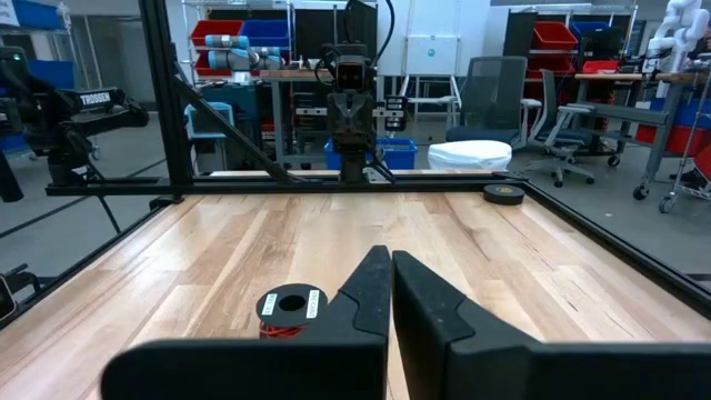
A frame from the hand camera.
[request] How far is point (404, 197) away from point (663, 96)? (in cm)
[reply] approximately 338.2 centimetres
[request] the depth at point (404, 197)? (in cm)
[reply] approximately 73.0 centimetres
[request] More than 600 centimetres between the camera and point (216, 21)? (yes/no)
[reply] no
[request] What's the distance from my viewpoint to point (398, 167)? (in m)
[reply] approximately 2.138 metres
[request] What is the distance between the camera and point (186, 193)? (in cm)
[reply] approximately 74.8 centimetres
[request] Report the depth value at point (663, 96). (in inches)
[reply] approximately 115.3 inches
